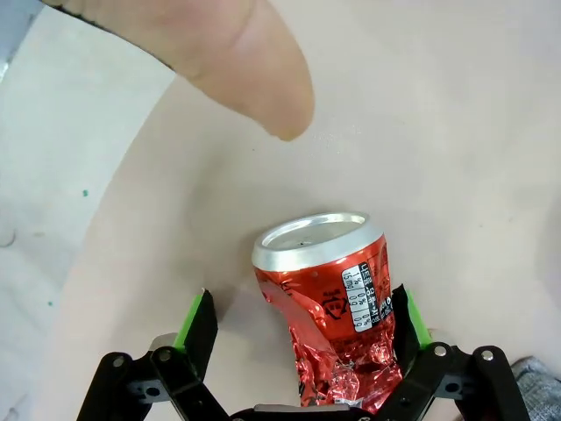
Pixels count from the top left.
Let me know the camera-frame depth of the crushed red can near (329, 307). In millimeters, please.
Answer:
97 millimeters
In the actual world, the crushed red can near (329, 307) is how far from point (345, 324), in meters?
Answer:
0.009 meters
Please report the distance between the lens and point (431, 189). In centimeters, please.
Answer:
14.3 centimeters
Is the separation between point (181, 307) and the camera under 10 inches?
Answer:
yes
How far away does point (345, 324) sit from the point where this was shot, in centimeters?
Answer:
9.8 centimeters
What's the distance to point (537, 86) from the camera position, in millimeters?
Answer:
136 millimeters
